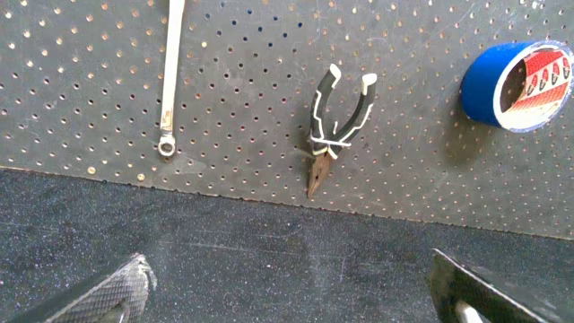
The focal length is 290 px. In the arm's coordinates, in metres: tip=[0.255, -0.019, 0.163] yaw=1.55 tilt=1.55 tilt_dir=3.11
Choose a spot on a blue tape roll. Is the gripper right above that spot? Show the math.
Blue tape roll: pixel (495, 63)
Going straight down, the gripper lands: below the image
Offset right in the image ≈ 0.201 m
Offset up in the image ≈ 0.269 m
Image right, in the arm's axes = (cos(yaw), sin(yaw)) = (cos(1.55), sin(1.55)) = (0.021, 1.000)
Image up, in the arm's axes = (-sin(yaw), cos(yaw)) = (-1.000, 0.021)
Move = offset right · image right + offset up · image up = 0.201 · (0.021, 1.000) + 0.269 · (-1.000, 0.021) = (-0.265, 0.207) m
Goal = tip + move = (0.255, -0.019) + (-0.265, 0.207) = (-0.010, 0.188) m
Distance to move = √((-0.265)² + 0.207²) = 0.336 m
Lined up (within 0.02 m)? 0.336 ≥ 0.02, so no
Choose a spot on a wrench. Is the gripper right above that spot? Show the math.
Wrench: pixel (166, 147)
Going straight down, the gripper lands: below the image
Offset right in the image ≈ -0.123 m
Offset up in the image ≈ 0.222 m
Image right, in the arm's axes = (cos(yaw), sin(yaw)) = (cos(1.55), sin(1.55)) = (0.021, 1.000)
Image up, in the arm's axes = (-sin(yaw), cos(yaw)) = (-1.000, 0.021)
Move = offset right · image right + offset up · image up = -0.123 · (0.021, 1.000) + 0.222 · (-1.000, 0.021) = (-0.225, -0.118) m
Goal = tip + move = (0.255, -0.019) + (-0.225, -0.118) = (0.030, -0.137) m
Distance to move = √((-0.225)² + (-0.118)²) = 0.254 m
Lined up (within 0.02 m)? 0.254 ≥ 0.02, so no
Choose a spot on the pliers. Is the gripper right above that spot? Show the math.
Pliers: pixel (327, 143)
Going straight down, the gripper lands: below the image
Offset right in the image ≈ 0.053 m
Offset up in the image ≈ 0.234 m
Image right, in the arm's axes = (cos(yaw), sin(yaw)) = (cos(1.55), sin(1.55)) = (0.021, 1.000)
Image up, in the arm's axes = (-sin(yaw), cos(yaw)) = (-1.000, 0.021)
Move = offset right · image right + offset up · image up = 0.053 · (0.021, 1.000) + 0.234 · (-1.000, 0.021) = (-0.233, 0.058) m
Goal = tip + move = (0.255, -0.019) + (-0.233, 0.058) = (0.022, 0.039) m
Distance to move = √((-0.233)² + 0.058²) = 0.240 m
Lined up (within 0.02 m)? 0.240 ≥ 0.02, so no
